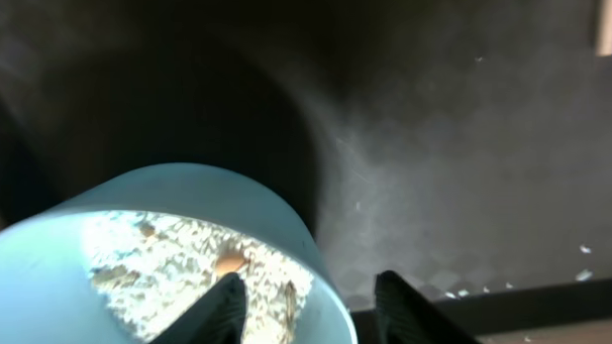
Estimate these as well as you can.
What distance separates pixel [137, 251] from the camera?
125 millimetres
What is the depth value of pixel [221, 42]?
102 millimetres
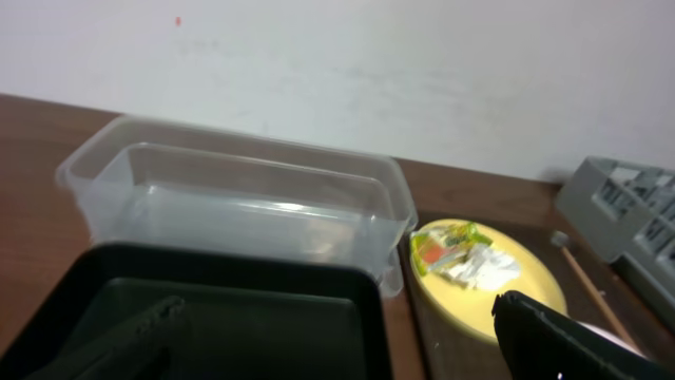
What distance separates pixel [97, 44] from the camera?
518 millimetres
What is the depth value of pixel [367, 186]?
434 millimetres
